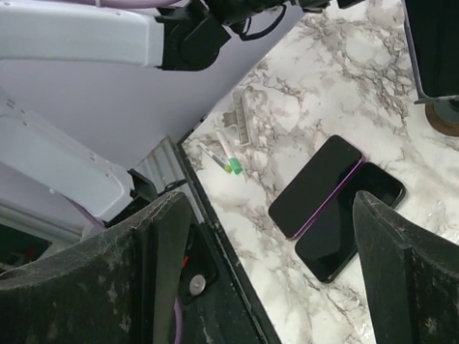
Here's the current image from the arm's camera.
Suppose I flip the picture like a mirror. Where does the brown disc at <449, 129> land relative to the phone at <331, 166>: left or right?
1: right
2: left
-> 2
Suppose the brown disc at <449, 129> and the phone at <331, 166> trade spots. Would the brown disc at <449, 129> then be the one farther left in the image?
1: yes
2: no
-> 1
